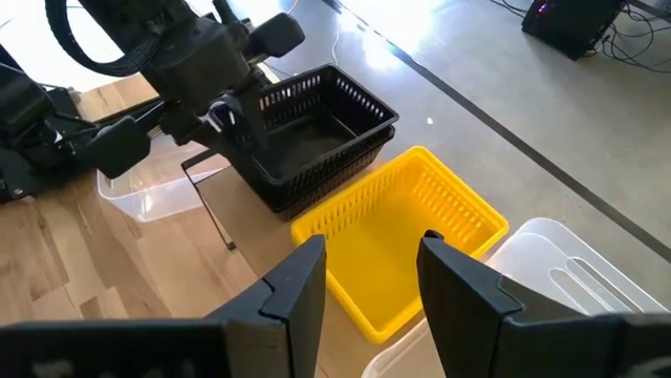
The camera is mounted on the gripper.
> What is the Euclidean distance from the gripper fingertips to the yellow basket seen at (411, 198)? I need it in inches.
Around 10.4 inches
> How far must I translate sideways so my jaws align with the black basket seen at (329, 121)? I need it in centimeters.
Left: 2.7 centimeters
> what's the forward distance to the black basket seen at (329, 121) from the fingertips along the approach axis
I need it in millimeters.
Around 369 millimeters
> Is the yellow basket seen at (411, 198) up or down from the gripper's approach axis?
Down
